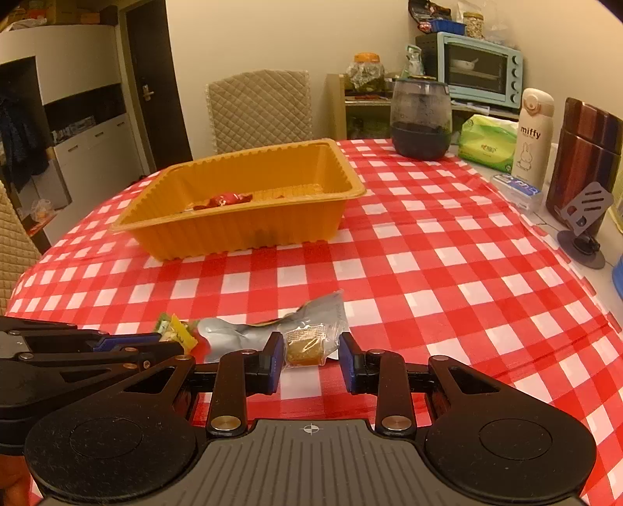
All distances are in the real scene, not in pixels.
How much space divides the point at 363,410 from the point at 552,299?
224 millimetres

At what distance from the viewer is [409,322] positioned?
0.739 feet

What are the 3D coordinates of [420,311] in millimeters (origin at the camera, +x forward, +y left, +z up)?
(233, -92, -36)

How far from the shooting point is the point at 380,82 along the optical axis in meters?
1.04

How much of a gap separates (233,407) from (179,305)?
226 millimetres

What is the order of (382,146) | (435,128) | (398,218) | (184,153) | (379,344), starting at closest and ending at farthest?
(379,344) → (398,218) → (435,128) → (382,146) → (184,153)

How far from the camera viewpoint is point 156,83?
233.3 cm

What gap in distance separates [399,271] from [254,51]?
1357 millimetres

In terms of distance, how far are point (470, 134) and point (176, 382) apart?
2.152ft

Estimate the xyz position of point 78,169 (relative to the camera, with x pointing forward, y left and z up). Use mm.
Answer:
(1726, 1929, 823)

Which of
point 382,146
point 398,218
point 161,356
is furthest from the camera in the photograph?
point 382,146

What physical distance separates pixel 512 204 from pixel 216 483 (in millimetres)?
471

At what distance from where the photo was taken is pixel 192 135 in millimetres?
1319

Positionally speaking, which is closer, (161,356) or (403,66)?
(161,356)

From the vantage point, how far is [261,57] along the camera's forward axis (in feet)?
3.61

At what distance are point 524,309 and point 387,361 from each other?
216 mm

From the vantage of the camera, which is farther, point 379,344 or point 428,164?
point 428,164

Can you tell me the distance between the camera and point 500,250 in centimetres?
28.4

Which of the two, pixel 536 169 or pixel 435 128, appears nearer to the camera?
pixel 536 169

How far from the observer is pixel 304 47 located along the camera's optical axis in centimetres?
107.9

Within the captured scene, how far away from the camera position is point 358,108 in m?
1.27

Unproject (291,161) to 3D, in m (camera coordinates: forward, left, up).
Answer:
(0.427, 0.031, 0.165)

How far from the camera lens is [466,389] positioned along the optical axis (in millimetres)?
74
